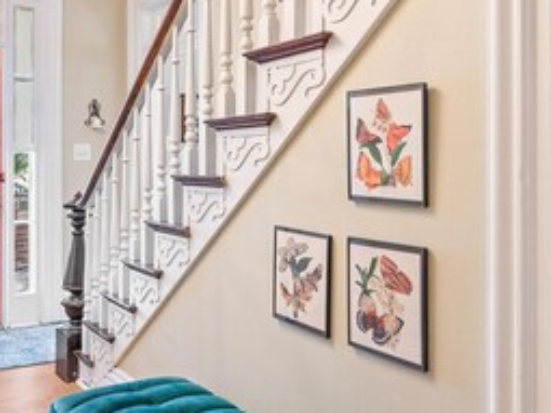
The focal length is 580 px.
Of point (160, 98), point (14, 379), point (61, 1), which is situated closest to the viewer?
point (160, 98)

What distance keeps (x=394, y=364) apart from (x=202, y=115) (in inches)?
42.3

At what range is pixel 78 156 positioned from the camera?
436 centimetres

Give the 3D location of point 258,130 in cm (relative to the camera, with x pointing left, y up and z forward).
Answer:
(7, 24, 186)

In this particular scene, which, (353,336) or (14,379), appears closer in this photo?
(353,336)

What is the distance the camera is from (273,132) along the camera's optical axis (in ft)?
5.95

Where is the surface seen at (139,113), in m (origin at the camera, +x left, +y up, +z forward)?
(0.63, 0.42, 2.54)

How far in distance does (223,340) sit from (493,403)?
0.98 metres

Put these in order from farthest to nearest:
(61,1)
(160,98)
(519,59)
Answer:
(61,1) > (160,98) > (519,59)

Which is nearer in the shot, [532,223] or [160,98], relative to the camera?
[532,223]

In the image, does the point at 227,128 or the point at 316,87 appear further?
the point at 227,128

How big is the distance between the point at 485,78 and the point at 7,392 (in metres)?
2.73

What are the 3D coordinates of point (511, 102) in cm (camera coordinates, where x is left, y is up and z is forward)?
(-44, 21, 129)

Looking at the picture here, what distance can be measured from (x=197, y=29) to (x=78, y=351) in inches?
73.8

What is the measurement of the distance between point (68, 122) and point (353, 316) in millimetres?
3363

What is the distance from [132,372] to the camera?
2.65 metres

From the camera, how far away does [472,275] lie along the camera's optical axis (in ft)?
4.56

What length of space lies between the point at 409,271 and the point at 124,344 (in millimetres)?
1658

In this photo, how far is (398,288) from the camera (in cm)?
151

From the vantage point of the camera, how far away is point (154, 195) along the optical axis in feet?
7.91

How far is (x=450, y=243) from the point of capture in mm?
1418

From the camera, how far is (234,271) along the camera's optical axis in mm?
2043

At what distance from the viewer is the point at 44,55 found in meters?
4.13
